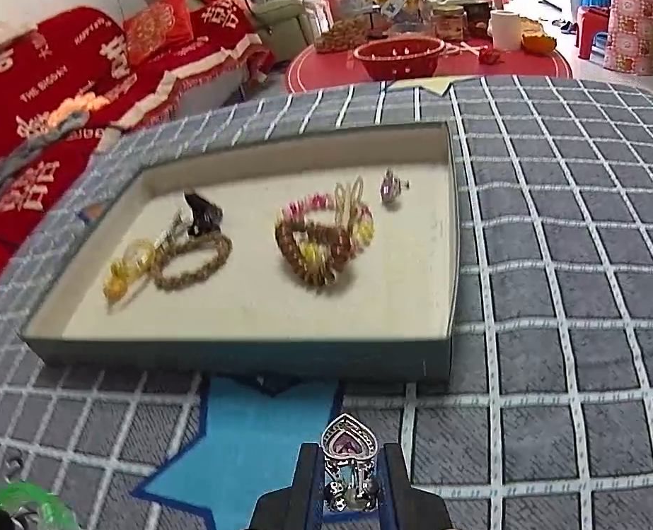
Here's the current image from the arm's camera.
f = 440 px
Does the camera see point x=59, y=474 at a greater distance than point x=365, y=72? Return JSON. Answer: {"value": false}
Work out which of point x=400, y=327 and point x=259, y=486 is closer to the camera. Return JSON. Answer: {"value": "point x=259, y=486"}
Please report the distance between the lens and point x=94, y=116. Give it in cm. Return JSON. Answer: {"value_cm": 127.2}
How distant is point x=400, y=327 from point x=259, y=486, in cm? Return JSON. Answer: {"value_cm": 10.6}
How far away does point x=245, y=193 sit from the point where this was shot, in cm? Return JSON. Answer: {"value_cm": 36.1}
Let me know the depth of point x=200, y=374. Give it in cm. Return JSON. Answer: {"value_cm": 23.2}
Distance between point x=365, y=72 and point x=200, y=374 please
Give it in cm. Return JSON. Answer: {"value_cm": 87.2}
